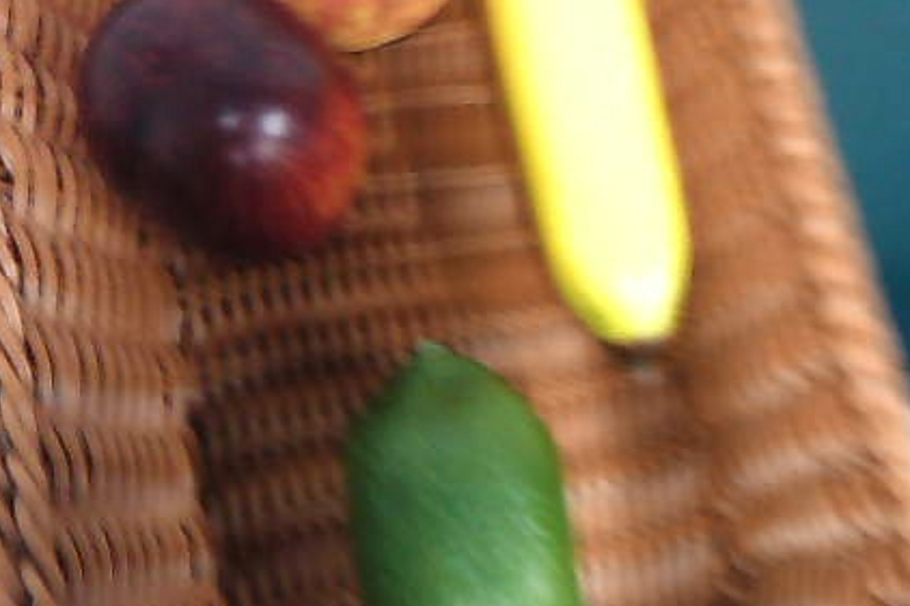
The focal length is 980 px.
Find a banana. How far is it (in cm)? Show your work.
Location: (587, 126)
Edge pixels: (517, 148), (669, 116)
Span in pixels = √((669 − 517)² + (148 − 116)²) = 155 px
Real span ≈ 4.2 cm
Depth = focal length × real span ÷ span in pixels = 980 × 4.2 ÷ 155 = 26.6 cm
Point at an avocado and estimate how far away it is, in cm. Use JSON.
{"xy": [466, 540], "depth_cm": 20.8}
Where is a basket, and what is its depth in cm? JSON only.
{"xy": [52, 473], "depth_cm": 20.0}
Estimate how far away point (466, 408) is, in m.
0.216
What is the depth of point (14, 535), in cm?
19.4
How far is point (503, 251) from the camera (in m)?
0.275
